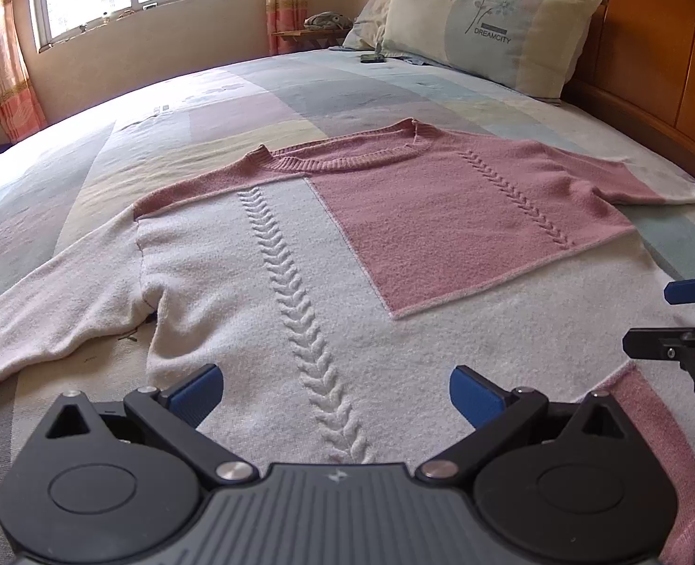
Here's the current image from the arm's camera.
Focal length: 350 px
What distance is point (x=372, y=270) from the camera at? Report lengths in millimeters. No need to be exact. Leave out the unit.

244

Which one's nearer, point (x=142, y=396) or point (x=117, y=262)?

point (x=142, y=396)

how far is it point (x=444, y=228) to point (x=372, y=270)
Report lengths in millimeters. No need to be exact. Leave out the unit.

78

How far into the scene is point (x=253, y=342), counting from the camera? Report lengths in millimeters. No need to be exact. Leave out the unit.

200

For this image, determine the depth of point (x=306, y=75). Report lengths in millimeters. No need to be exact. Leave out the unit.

766

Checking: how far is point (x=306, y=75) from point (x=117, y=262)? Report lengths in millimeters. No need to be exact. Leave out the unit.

726

